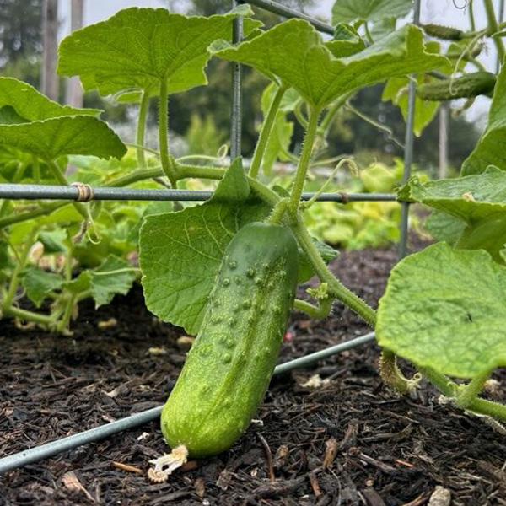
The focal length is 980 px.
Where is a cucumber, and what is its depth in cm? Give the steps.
Location: (235, 342)
Edges: (191, 455), (277, 226)
Apparent size = √((277 - 191)² + (455 - 226)²) = 245 px
Real size ≈ 13.4 cm
Distance from the camera = focal length · real size / apparent size = 980 · 13.4 / 245 = 53.6 cm
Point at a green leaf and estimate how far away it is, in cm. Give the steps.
Location: (320, 63)
Edges: (212, 51), (446, 61)
Apparent size = √((446 - 212)² + (61 - 51)²) = 234 px
Real size ≈ 12.1 cm
Distance from the camera = focal length · real size / apparent size = 980 · 12.1 / 234 = 50.7 cm
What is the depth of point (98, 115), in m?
0.59
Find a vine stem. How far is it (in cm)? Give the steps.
Location: (304, 163)
Edges: (293, 218), (314, 107)
Apparent size = √((314 - 293)² + (218 - 107)²) = 113 px
Real size ≈ 6.4 cm
Distance from the camera = focal length · real size / apparent size = 980 · 6.4 / 113 = 55.5 cm
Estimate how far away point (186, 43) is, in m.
0.56
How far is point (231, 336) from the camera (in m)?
0.53
